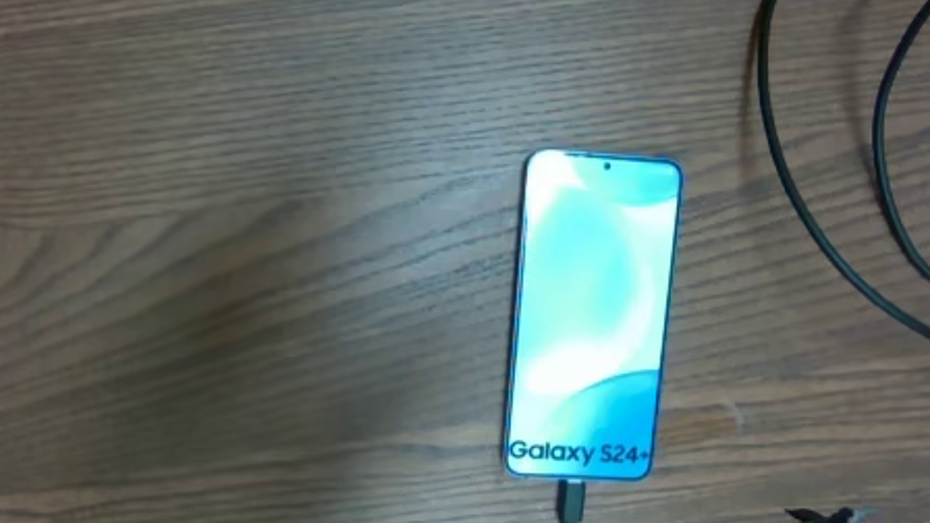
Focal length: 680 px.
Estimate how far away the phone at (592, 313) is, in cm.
33.1
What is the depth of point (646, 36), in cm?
31.9
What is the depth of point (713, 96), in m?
0.32
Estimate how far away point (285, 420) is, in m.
0.33
